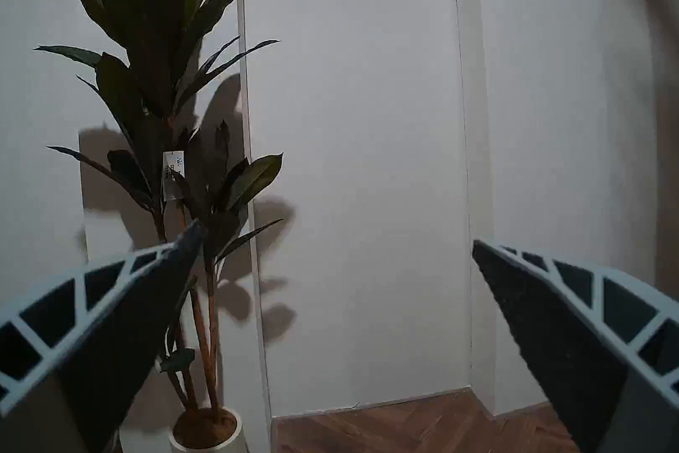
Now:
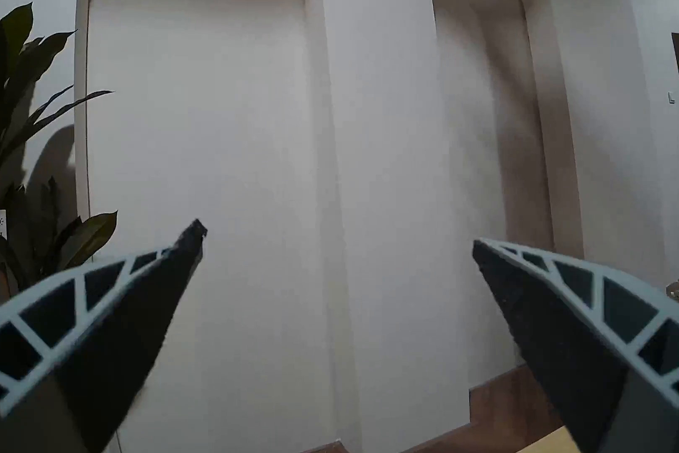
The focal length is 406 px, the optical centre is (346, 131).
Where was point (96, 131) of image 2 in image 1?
[256, 80]
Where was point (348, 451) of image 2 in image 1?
[478, 398]
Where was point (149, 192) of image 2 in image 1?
[304, 137]
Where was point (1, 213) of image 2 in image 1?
[179, 154]
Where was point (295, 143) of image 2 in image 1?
[441, 93]
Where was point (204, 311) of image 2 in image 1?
[351, 251]
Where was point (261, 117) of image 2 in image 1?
[407, 66]
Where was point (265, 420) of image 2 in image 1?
[401, 358]
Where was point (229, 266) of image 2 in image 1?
[375, 210]
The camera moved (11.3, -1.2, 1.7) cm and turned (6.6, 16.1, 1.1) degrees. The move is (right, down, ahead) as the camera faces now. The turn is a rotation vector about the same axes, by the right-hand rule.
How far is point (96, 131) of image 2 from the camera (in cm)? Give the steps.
In image 1: (256, 80)
Lens distortion: too large to triangulate
Depth: about 125.7 cm
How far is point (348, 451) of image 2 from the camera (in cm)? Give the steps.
In image 1: (478, 398)
Lens distortion: too large to triangulate
Depth: about 138.5 cm
